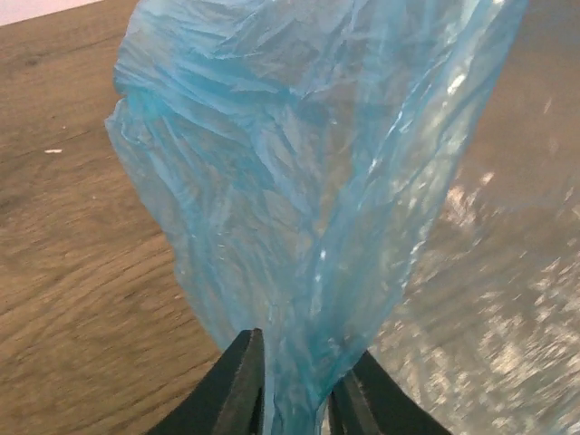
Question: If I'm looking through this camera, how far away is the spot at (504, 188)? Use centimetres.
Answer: 27 centimetres

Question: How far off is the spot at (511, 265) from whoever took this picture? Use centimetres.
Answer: 24 centimetres

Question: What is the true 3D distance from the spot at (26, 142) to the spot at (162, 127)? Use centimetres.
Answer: 14 centimetres

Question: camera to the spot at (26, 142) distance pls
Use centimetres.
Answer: 32 centimetres

